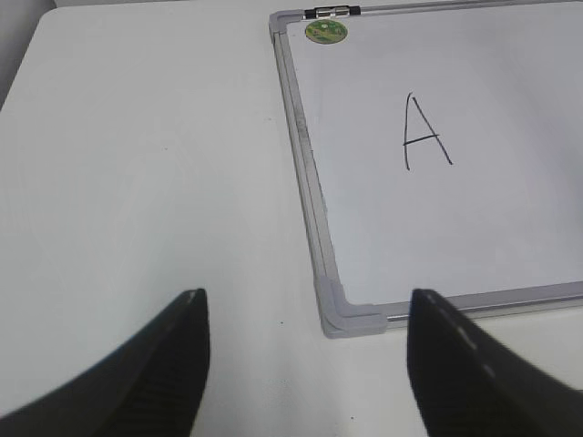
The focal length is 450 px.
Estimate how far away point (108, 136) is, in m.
0.420
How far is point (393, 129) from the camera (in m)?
0.427
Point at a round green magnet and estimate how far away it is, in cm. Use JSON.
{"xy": [322, 31], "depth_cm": 51.7}
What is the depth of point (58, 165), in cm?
39.9
